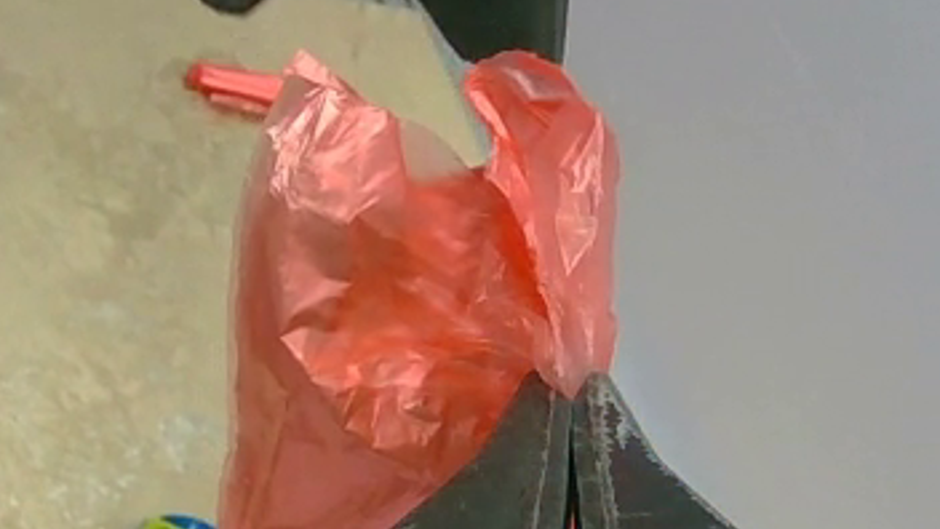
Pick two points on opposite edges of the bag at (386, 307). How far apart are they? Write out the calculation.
Actual size ~ 5.5 cm
Edges: (236, 298), (612, 322)
Size in pixels = sqrt((612 - 236)**2 + (322 - 298)**2) = 377 px
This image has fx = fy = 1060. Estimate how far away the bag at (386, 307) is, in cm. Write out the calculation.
Distance = focal length * actual size / size in pixels = 1060 * 5.5 / 377 = 15.5 cm
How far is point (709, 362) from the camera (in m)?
0.703
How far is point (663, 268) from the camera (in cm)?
73.3
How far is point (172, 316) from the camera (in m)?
0.577
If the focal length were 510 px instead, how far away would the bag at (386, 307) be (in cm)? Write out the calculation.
Distance = focal length * actual size / size in pixels = 510 * 5.5 / 377 = 7.4 cm
